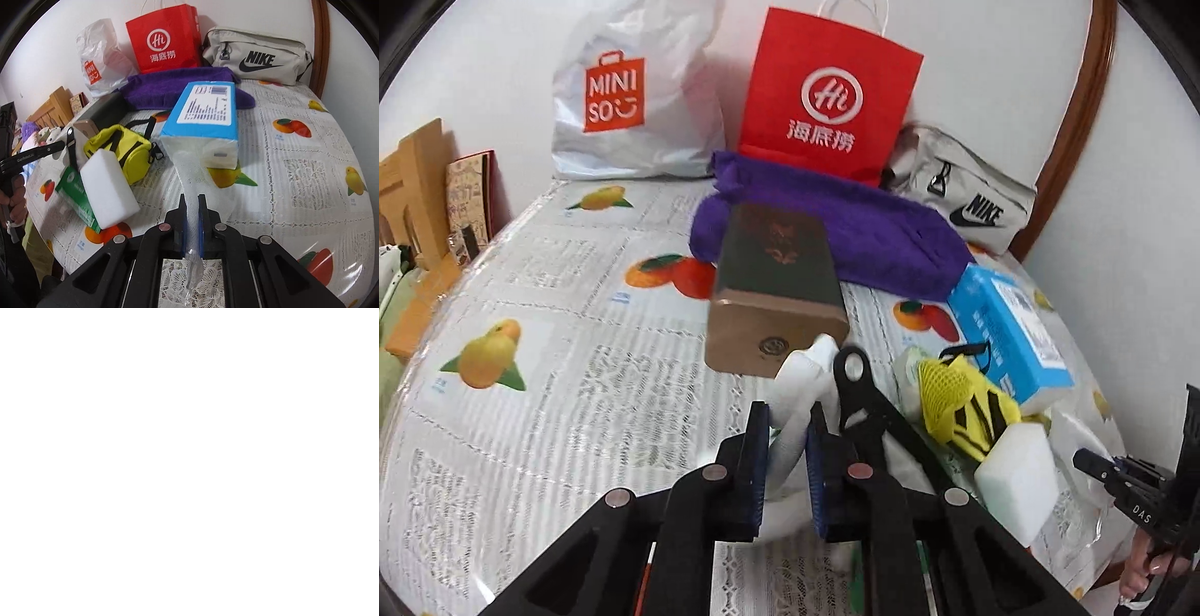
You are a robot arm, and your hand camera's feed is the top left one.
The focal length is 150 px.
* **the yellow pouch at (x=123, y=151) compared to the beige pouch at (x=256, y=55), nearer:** the yellow pouch
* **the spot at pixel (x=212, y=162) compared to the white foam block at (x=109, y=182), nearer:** the white foam block at (x=109, y=182)
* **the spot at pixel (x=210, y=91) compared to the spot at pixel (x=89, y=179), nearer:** the spot at pixel (x=89, y=179)
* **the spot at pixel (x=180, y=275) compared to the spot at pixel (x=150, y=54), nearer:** the spot at pixel (x=180, y=275)
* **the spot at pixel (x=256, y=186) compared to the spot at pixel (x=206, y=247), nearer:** the spot at pixel (x=206, y=247)
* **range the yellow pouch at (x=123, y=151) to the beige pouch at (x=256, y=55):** 43.3 cm
